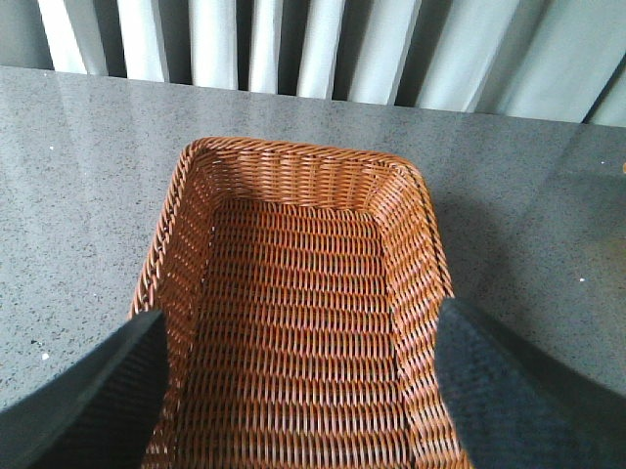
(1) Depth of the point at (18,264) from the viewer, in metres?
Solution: 0.434 metres, roughly.
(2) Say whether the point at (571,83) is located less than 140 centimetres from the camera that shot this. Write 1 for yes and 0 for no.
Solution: 1
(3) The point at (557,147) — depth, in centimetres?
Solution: Its depth is about 68.9 centimetres.
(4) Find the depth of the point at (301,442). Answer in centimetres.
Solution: Its depth is about 34.4 centimetres.
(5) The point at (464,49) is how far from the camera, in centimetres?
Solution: It's about 65.0 centimetres away.
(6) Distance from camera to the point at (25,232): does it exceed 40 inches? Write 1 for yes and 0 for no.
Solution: 0
